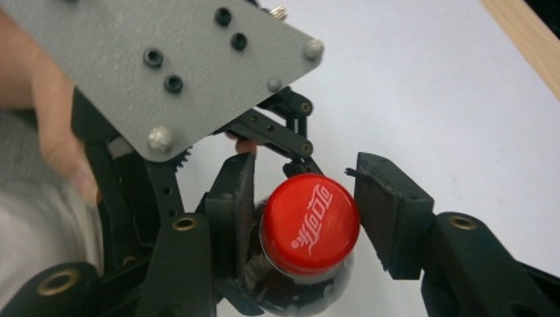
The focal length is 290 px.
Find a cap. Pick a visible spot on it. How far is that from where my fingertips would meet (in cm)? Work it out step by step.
Where the fingertips would meet: pixel (302, 175), depth: about 11.2 cm
Cap: pixel (311, 223), depth: about 10.3 cm
Forward = object depth - fingertip depth = 10.3 - 11.2 = -0.9 cm
Right of the fingertips: about 0.2 cm
Down from the fingertips: about 1.7 cm
Total distance = sqrt(forward^2 + right^2 + down^2) = sqrt((-0.9)^2 + 0.2^2 + 1.7^2) = 1.9 cm
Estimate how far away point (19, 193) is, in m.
0.300
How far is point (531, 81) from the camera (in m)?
0.375
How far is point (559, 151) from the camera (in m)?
0.329
